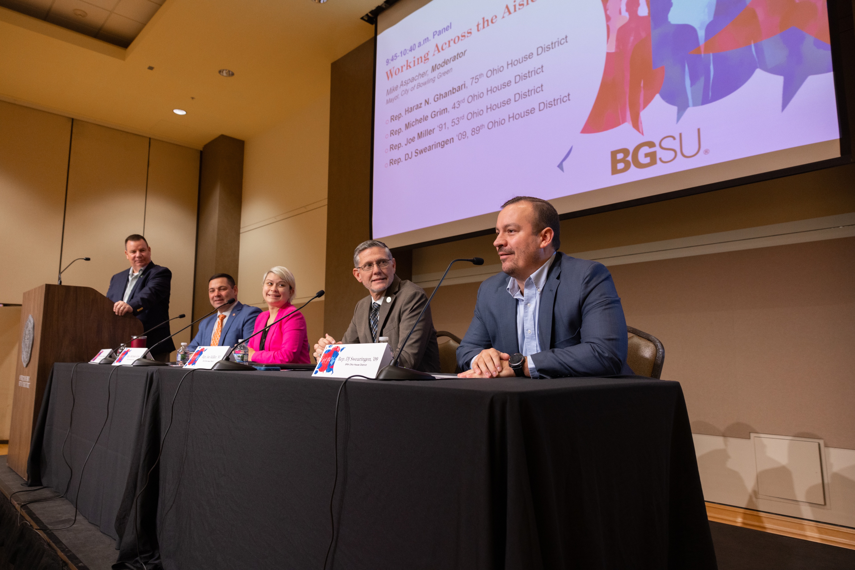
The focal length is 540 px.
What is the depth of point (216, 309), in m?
1.869
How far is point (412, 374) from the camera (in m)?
0.990
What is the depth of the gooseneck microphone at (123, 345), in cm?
219.1
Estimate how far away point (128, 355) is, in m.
1.977
